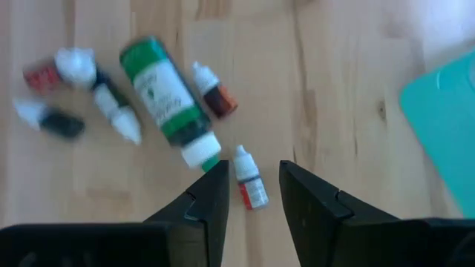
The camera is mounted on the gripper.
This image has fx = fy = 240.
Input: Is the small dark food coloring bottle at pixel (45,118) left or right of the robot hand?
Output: Left for the small dark food coloring bottle at pixel (45,118).
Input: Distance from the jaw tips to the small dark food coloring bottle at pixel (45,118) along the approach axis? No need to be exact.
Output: The small dark food coloring bottle at pixel (45,118) is 7 centimeters ahead.
